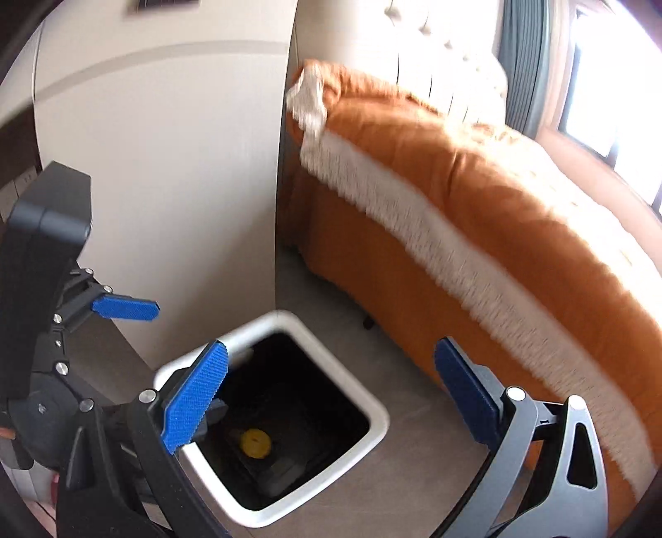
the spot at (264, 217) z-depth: 401 millimeters
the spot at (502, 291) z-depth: 297 millimeters
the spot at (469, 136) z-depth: 439 millimeters
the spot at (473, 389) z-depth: 71 millimeters
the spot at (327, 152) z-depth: 450 millimeters
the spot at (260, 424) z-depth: 391 millimeters
